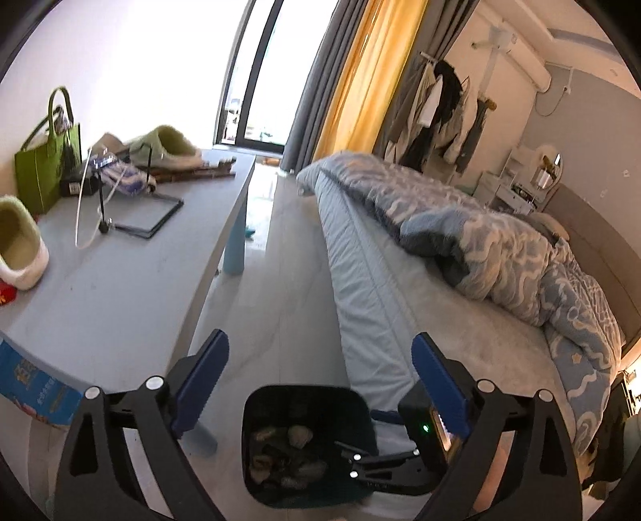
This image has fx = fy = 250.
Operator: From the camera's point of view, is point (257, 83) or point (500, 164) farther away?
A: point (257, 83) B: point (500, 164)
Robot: B
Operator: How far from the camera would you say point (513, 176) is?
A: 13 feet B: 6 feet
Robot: B
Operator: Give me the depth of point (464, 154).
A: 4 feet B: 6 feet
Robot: B
